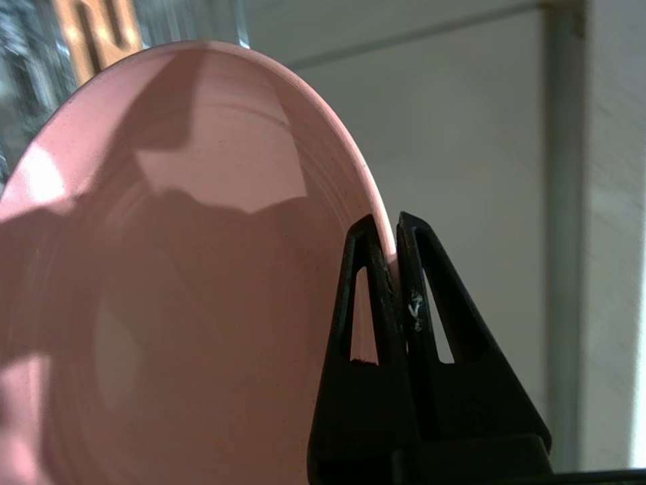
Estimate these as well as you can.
point (252, 106) distance from lens: 157mm
Distance (point (298, 202), point (98, 151)): 93mm
distance camera to point (17, 233): 192mm
nearest pick (point (298, 202), point (98, 151)): point (298, 202)
point (209, 117) depth value: 169mm
depth to point (68, 160): 189mm
